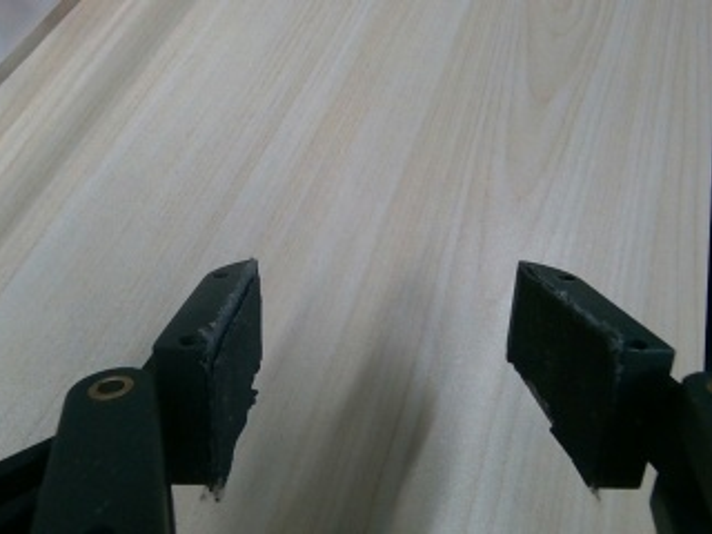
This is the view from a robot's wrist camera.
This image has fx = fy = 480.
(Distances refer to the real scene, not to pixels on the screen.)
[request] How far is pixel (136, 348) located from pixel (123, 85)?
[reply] 82 millimeters
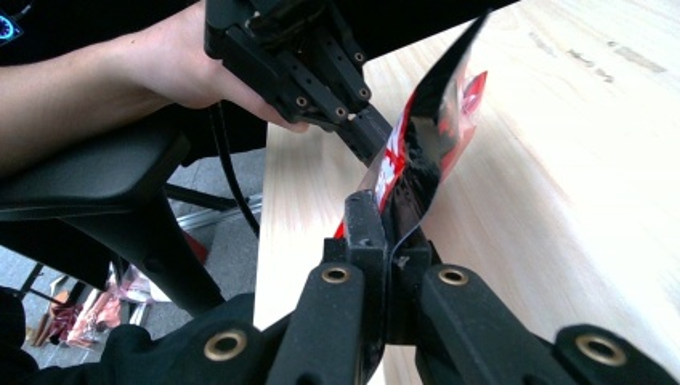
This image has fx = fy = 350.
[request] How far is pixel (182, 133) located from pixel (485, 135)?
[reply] 231 millimeters
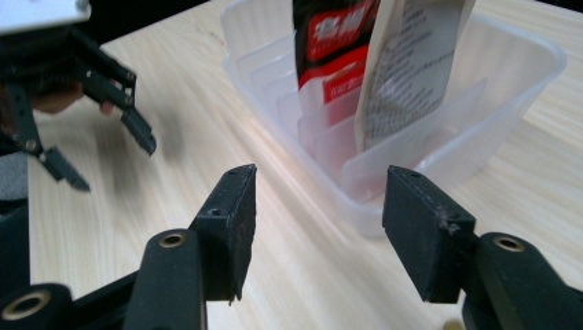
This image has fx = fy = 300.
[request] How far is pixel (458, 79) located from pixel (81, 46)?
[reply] 296 millimeters
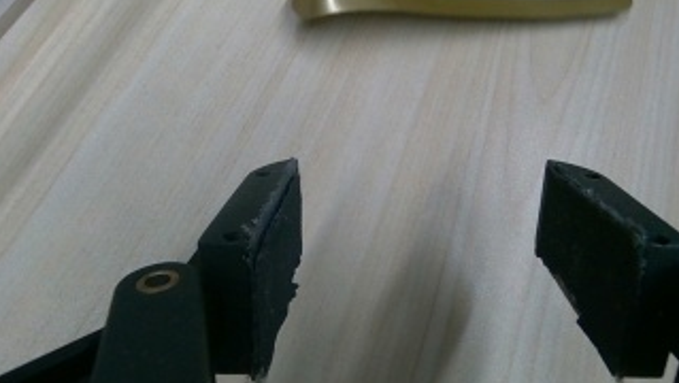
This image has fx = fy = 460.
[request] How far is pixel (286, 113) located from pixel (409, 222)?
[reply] 48 millimeters
